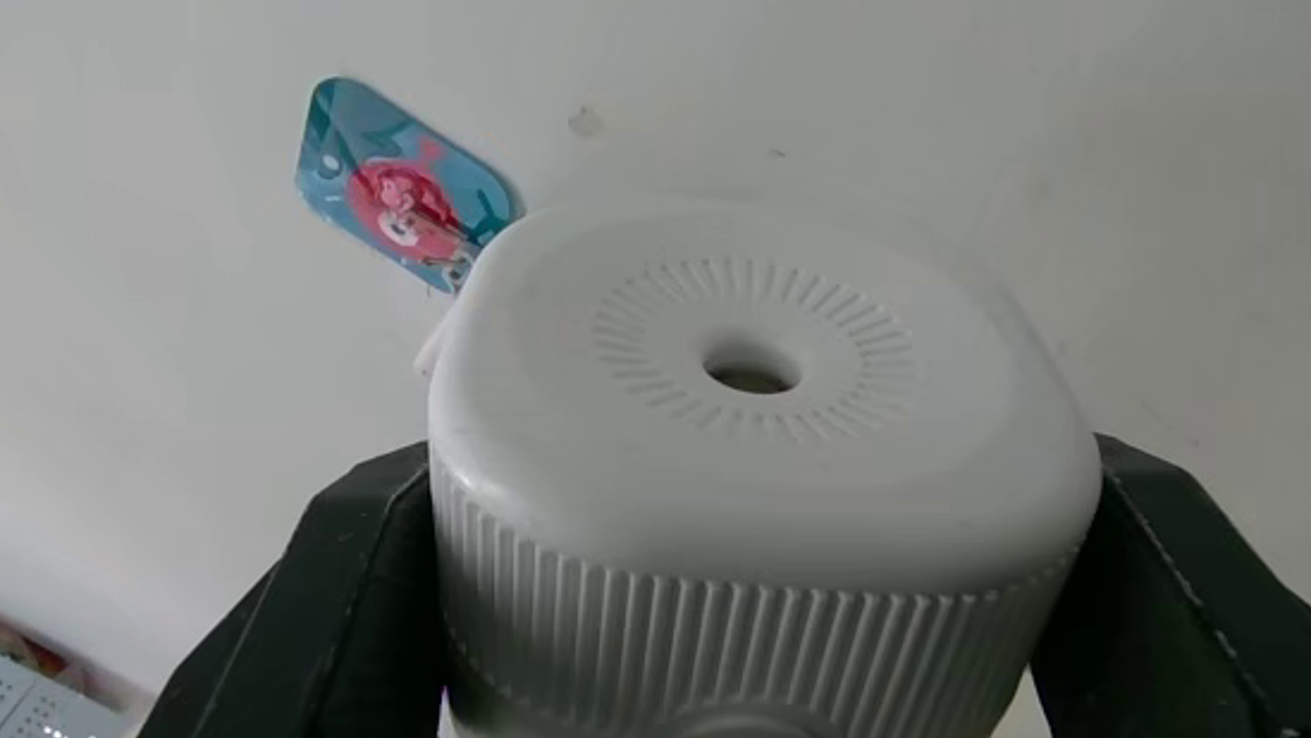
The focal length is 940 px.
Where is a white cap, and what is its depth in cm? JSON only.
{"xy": [770, 474], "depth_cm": 6.9}
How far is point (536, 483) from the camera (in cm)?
6.7
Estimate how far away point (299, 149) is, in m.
0.32
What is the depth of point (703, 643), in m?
0.07
